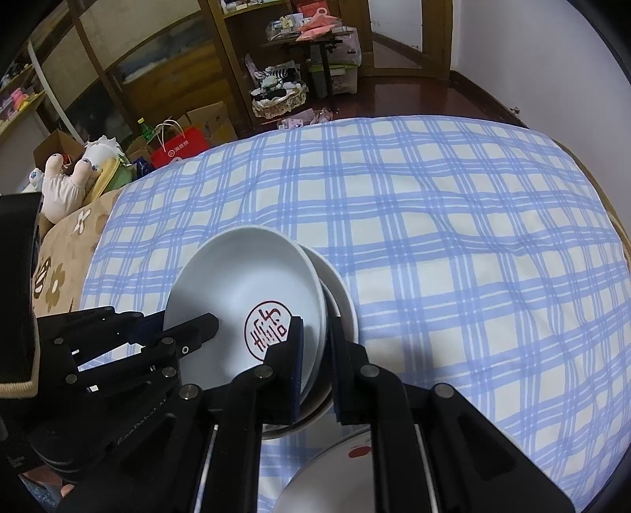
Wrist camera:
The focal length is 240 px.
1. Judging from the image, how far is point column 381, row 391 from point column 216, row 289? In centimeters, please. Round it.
~13 centimetres
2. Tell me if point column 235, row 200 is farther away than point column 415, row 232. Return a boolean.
true
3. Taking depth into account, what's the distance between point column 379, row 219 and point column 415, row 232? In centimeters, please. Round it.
~4 centimetres
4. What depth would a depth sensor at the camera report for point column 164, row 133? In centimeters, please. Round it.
~77 centimetres
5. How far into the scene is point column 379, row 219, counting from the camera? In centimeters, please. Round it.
~22 centimetres
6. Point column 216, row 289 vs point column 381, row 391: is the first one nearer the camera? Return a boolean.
false
